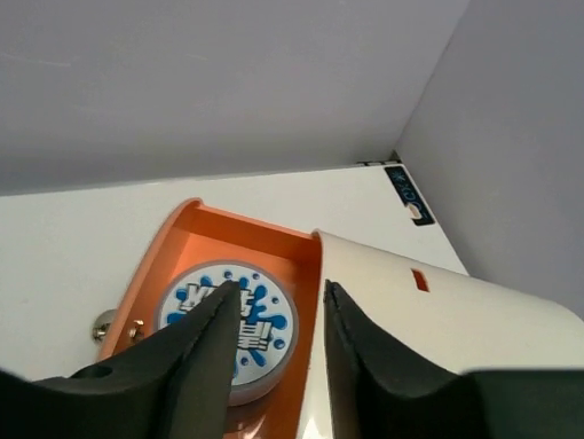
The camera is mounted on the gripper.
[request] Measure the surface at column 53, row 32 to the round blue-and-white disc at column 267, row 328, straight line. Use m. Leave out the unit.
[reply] 0.390
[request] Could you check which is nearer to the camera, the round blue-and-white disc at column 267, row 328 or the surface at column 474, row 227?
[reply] round blue-and-white disc at column 267, row 328
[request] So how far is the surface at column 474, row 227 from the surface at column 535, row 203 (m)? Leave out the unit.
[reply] 0.097
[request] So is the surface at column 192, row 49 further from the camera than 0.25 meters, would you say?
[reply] Yes
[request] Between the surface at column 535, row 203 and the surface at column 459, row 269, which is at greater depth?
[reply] surface at column 459, row 269
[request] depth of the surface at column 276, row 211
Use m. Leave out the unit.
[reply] 0.567
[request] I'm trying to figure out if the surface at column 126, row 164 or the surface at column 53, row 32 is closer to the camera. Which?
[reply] surface at column 53, row 32
